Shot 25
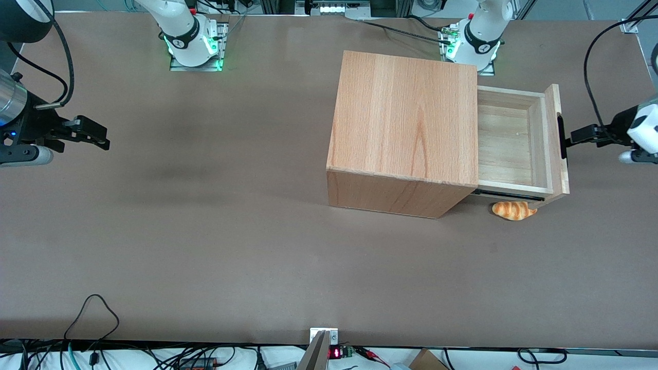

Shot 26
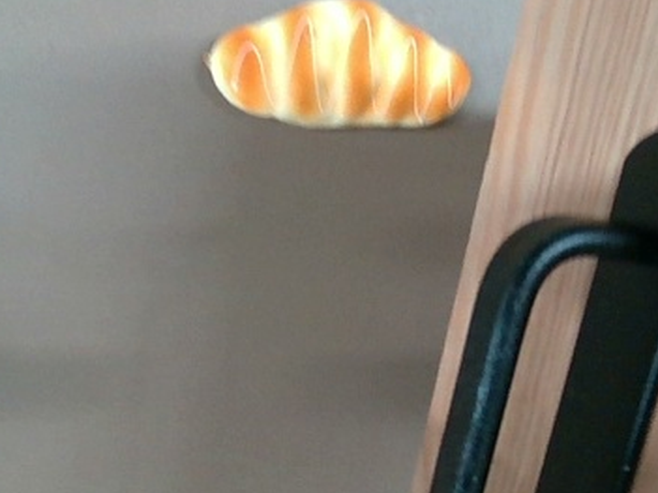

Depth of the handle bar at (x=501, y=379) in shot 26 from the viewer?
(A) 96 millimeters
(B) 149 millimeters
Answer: (B)
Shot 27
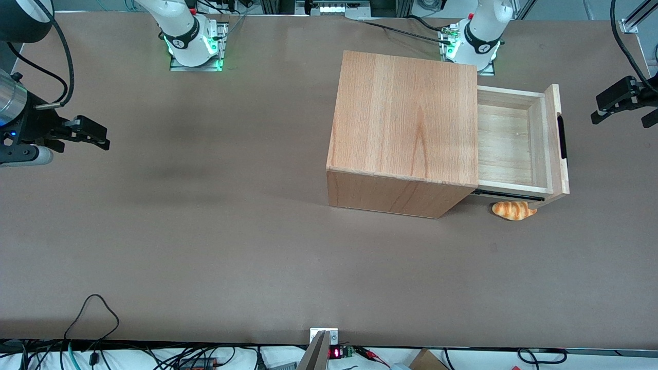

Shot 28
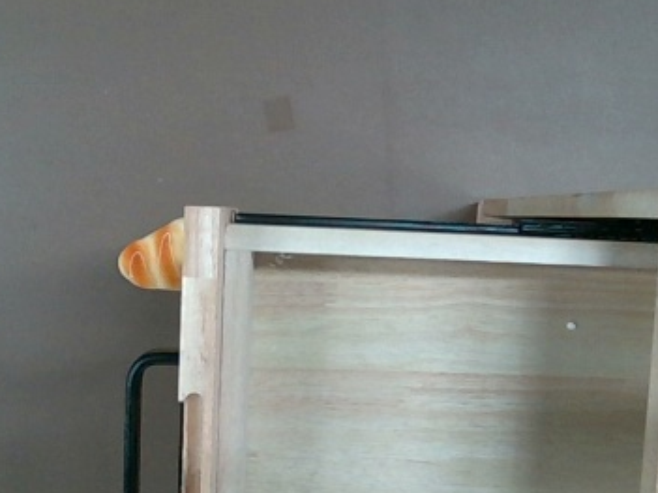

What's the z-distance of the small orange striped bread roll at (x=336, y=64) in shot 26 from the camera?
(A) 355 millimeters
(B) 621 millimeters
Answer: (A)
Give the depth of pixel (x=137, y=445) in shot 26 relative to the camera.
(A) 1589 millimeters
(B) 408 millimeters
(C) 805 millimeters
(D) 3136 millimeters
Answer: (B)
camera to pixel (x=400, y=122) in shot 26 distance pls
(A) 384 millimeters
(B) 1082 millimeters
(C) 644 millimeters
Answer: (A)
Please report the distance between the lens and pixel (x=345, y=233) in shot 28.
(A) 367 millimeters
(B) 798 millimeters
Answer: (A)
